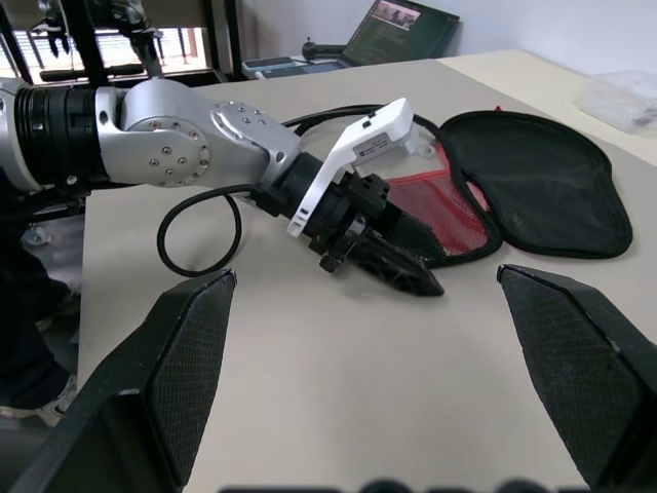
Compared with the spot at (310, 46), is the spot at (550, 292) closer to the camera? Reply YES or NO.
YES

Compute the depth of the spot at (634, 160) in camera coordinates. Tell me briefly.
Approximately 18.3 in.

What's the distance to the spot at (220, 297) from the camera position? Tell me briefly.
3.6 in, roughly.

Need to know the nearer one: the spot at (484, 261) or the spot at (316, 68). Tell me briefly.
The spot at (484, 261), I think.

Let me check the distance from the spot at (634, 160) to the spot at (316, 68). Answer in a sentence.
It comes to 32.8 in.

